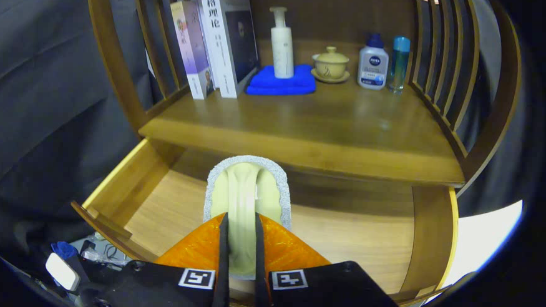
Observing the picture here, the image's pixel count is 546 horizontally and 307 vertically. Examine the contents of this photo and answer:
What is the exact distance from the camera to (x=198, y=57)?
322 mm

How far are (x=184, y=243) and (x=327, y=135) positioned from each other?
231 mm

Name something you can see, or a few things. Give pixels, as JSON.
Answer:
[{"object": "pale sponge", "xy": [248, 196]}]

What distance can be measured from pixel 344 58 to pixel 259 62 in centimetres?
20.9

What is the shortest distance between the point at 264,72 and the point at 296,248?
16.33 inches

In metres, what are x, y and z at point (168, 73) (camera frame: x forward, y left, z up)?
(0.359, 0.219, 0.192)

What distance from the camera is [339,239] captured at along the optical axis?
0.871 ft

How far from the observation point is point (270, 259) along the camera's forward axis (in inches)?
3.46

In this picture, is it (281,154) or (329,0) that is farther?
(329,0)

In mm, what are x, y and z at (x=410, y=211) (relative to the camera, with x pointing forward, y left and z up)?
(283, -241, -120)

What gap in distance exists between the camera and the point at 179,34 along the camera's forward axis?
279mm

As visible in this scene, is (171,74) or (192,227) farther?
(171,74)

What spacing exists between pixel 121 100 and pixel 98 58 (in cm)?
59.0

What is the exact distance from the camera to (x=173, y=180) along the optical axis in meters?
0.357

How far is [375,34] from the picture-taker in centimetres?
29.7

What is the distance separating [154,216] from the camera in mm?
296

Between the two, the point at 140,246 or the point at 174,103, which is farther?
the point at 174,103

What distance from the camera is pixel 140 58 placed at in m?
0.616
